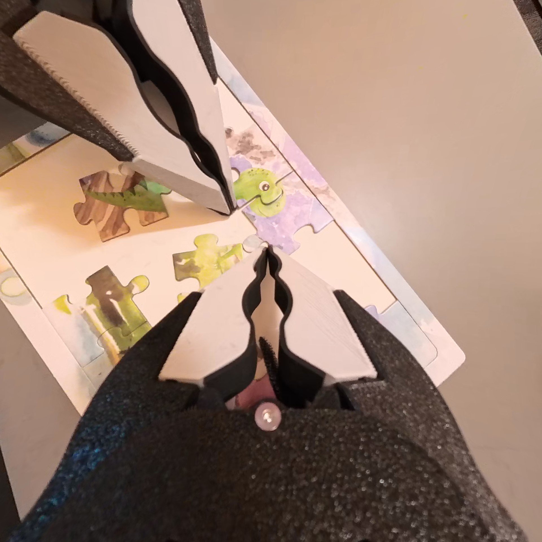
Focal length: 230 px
foreground pick, pixel (240, 301) vs pixel (511, 172)	Pixel (240, 301)
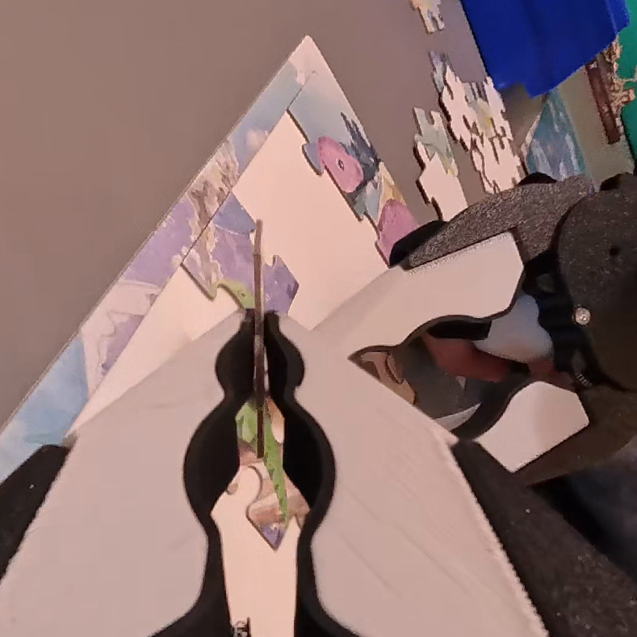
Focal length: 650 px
foreground pick, pixel (351, 387) vs pixel (551, 85)	Pixel (351, 387)
